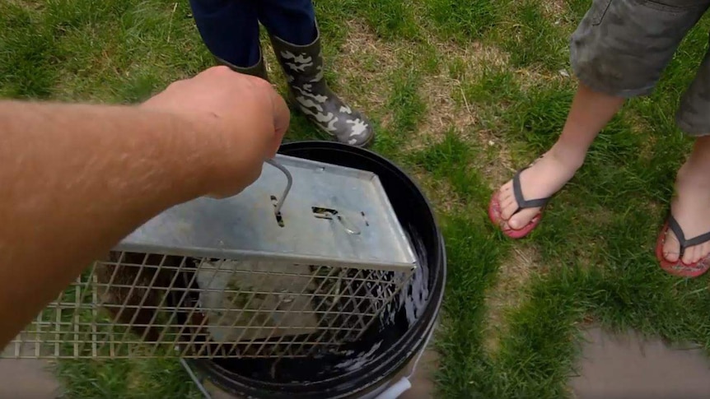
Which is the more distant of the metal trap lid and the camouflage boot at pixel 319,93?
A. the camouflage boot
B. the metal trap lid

A

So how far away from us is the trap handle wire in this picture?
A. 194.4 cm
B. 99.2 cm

B

